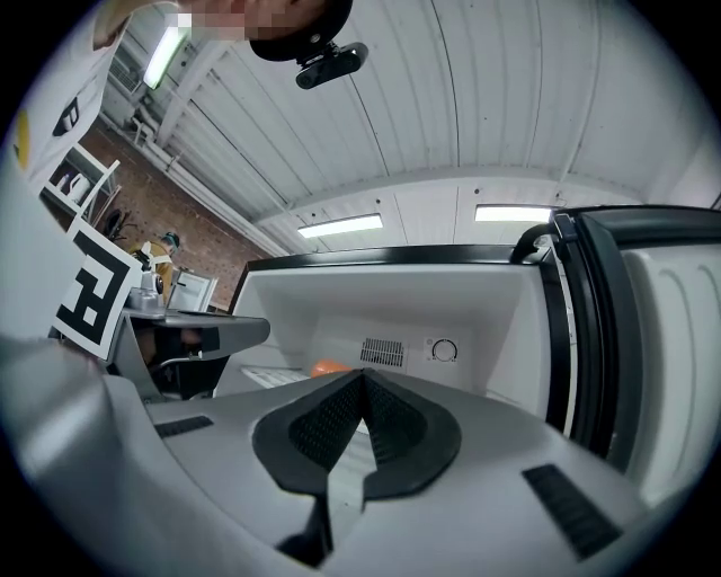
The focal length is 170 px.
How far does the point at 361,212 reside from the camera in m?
2.227

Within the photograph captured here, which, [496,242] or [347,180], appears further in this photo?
[496,242]

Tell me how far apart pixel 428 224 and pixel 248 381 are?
2.504 m

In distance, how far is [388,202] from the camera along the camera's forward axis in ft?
6.516

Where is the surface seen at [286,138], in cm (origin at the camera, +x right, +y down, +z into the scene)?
(-75.9, -152.1, 132.1)

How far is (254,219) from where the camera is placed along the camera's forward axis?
100.35 inches

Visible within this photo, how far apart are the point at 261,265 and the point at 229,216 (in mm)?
2728

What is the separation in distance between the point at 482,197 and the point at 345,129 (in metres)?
1.625

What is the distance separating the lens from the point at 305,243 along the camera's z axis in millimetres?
3115

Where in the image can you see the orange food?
(329,367)

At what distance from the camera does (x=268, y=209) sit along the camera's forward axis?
2.391m

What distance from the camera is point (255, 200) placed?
2209mm

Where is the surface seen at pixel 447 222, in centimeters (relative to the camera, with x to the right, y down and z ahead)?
(117.6, -87.9, 208.9)

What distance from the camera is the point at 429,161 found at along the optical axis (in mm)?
1379

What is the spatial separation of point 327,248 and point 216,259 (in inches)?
76.95

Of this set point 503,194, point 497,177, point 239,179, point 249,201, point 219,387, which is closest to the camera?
point 219,387

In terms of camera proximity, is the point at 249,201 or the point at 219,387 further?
the point at 249,201

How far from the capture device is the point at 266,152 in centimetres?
147.4
